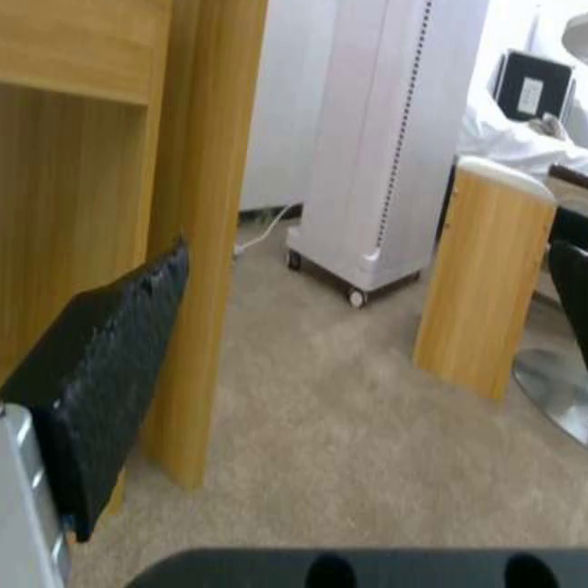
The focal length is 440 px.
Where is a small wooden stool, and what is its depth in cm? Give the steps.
Location: (500, 212)
Edges: (436, 265), (533, 290)
Size in the image = √((533 − 436)² + (290 − 265)²) = 100 px
Physical size ≈ 20.4 cm
Distance from the camera = focal length × physical size ÷ size in the image = 440 × 20.4 ÷ 100 = 89.8 cm
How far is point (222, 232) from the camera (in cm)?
47.7
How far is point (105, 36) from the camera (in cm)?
35.0
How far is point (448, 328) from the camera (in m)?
0.943
